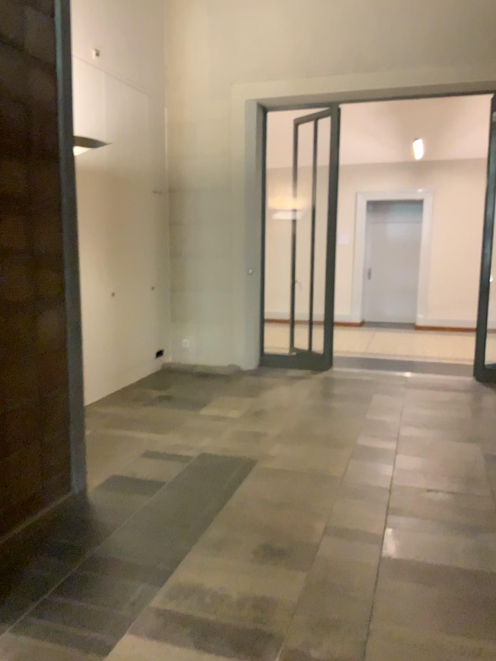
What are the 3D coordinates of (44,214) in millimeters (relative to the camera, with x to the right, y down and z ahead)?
(-1079, -579, 2949)

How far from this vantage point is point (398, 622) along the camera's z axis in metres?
2.26

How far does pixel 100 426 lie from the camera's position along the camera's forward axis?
4574 mm

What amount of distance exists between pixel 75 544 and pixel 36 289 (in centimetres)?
133

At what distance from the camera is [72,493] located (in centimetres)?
331

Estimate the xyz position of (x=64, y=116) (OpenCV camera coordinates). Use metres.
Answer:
(-0.99, -1.13, 3.02)

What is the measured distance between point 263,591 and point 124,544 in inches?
31.4

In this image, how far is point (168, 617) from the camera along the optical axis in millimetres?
2271

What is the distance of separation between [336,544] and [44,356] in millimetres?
1835

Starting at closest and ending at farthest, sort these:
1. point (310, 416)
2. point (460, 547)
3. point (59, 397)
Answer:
point (460, 547) < point (59, 397) < point (310, 416)

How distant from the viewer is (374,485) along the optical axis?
3.54 meters

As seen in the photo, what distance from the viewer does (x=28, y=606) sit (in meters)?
2.34

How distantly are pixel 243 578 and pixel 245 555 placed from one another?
19cm

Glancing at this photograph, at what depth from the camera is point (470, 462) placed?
391 cm

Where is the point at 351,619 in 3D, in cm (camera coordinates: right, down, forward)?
(43, 121, 227)

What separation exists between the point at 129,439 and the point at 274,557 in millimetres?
1923

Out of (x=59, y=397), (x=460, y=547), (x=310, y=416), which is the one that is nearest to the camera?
(x=460, y=547)

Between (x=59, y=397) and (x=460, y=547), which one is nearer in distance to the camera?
(x=460, y=547)

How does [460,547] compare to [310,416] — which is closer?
[460,547]

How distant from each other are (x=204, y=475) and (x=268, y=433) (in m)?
0.92

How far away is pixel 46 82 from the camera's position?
9.52ft

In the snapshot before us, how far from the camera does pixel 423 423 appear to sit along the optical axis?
15.6ft

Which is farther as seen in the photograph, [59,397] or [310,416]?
[310,416]
